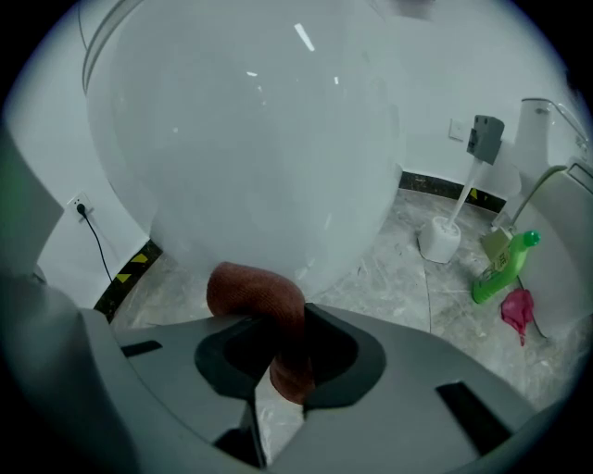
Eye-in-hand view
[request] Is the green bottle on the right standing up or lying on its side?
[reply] The green bottle is standing upright, leaning slightly in the view.
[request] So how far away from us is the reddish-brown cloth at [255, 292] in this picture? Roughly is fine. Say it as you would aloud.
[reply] four inches
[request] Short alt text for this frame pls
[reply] Gripper holding a cloth in a bathroom
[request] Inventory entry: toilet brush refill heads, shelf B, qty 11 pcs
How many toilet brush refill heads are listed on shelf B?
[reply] 11 pcs
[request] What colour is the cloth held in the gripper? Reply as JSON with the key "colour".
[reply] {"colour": "reddish-brown"}
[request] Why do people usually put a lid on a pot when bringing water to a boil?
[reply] The lid traps heat and steam, so the water boils faster.
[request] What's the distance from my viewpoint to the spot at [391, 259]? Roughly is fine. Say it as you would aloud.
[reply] fourteen inches
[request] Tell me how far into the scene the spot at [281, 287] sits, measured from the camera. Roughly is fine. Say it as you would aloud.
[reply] three inches
